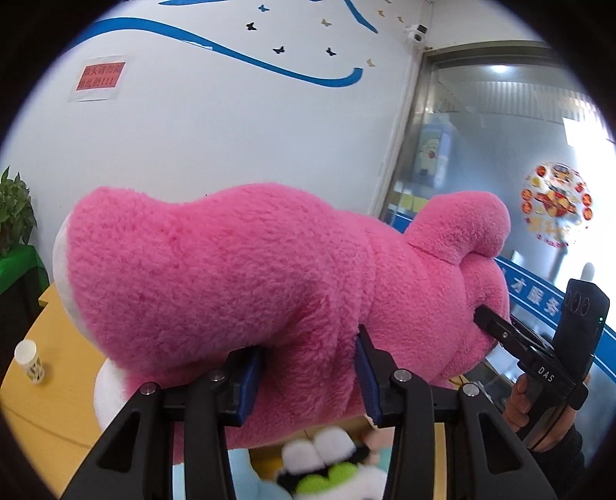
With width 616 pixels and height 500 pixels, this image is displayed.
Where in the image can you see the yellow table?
(46, 396)

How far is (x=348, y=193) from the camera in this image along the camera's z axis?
92.6 centimetres

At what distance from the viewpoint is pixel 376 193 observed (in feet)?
3.141

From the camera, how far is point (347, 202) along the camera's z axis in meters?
0.941

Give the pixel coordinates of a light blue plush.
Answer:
[246, 477]

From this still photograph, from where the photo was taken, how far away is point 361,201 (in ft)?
3.149

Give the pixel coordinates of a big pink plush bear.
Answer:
(246, 284)

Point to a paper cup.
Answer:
(28, 362)
